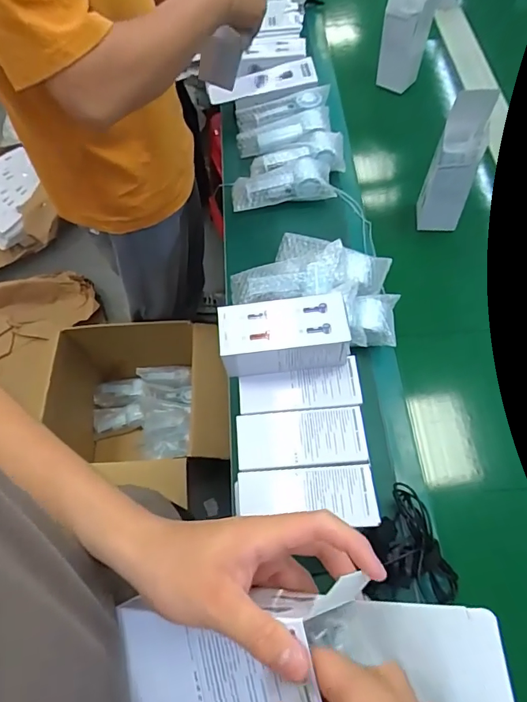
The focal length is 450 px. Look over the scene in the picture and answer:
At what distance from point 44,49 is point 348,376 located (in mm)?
526

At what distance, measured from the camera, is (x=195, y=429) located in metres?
1.163

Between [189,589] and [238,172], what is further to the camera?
[238,172]

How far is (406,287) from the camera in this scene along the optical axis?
3.667ft

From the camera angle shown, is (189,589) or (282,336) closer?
(189,589)

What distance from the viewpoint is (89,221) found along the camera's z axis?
902mm

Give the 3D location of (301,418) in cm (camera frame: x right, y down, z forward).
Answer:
(5.0, 8.9, 58.9)

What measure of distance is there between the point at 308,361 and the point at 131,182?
1.682 feet

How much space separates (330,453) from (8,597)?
406 millimetres

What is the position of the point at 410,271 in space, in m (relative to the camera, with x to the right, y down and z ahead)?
(0.360, -0.196, 1.096)

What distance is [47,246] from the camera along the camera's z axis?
1964mm

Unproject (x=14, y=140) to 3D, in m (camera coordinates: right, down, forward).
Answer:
(-1.197, -1.009, 2.144)

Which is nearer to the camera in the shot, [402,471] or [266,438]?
[266,438]

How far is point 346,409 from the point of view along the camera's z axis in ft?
1.917

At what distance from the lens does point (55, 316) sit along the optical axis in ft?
5.875

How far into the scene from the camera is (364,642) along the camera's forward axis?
288mm

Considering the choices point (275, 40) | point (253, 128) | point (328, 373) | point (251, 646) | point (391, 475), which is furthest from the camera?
point (275, 40)

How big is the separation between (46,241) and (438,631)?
2102 millimetres

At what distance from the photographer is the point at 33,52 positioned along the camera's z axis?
497mm

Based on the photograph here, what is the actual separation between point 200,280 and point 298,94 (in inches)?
29.16

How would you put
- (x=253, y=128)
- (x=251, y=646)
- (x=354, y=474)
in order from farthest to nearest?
1. (x=253, y=128)
2. (x=354, y=474)
3. (x=251, y=646)

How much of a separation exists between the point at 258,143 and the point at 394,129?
488 mm

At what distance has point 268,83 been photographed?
42.71 inches
